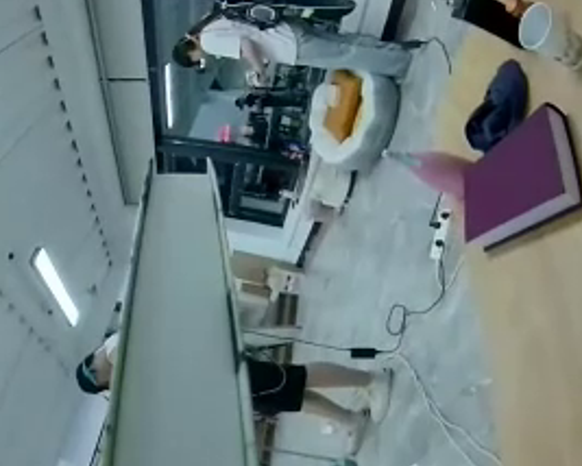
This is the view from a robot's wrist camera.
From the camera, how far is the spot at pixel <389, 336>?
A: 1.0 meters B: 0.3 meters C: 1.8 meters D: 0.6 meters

C

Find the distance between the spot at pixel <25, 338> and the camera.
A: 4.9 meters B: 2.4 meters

B

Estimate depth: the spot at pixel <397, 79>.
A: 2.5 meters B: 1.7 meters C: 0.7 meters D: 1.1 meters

A

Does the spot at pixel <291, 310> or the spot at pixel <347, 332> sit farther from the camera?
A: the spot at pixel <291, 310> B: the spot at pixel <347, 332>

A

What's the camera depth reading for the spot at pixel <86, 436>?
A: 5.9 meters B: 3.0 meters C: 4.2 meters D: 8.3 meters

B

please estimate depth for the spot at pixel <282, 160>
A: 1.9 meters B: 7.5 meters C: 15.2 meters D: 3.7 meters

D

